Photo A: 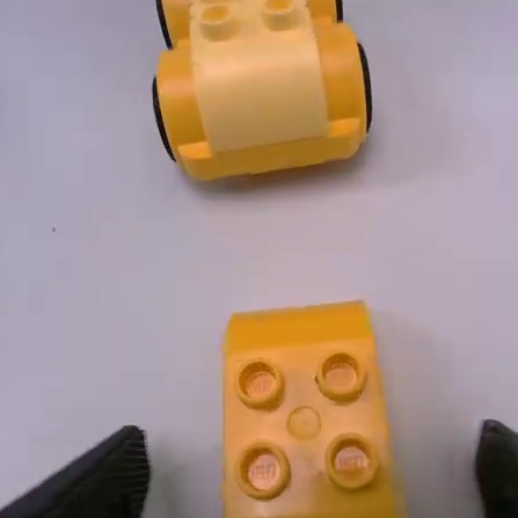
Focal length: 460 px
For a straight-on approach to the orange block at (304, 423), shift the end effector 0.1 cm to the left and 1.1 cm up.
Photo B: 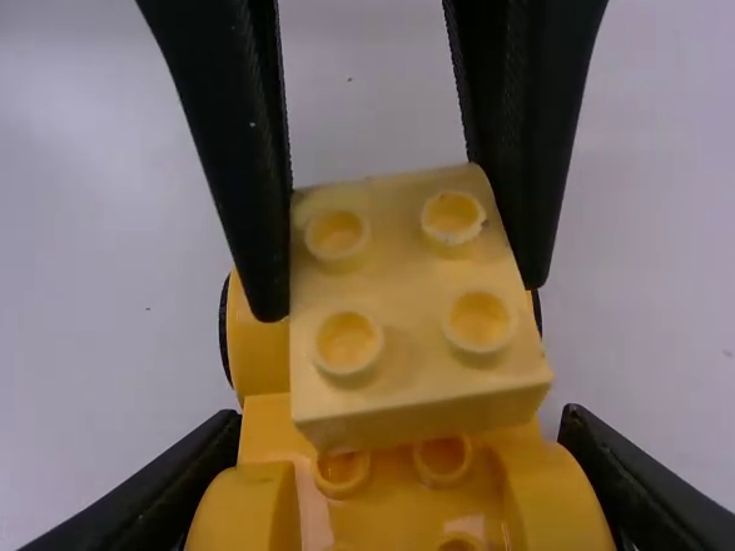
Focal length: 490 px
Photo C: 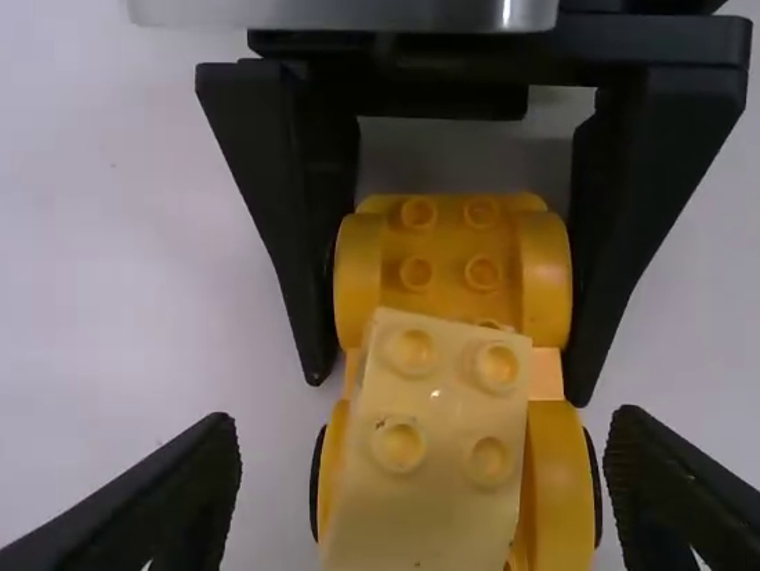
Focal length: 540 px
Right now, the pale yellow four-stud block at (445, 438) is 0.7 cm from the gripper tips.
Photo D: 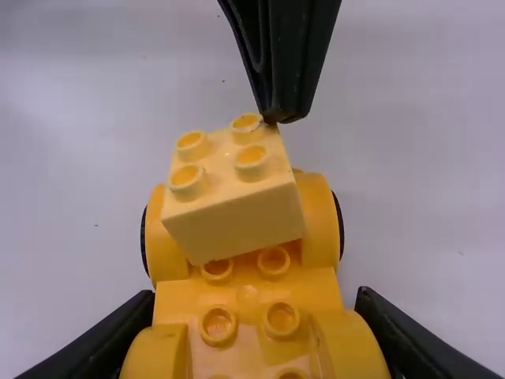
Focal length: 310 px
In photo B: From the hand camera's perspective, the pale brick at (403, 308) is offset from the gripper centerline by 3.5 cm up.
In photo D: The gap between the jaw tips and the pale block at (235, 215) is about 3.6 cm.
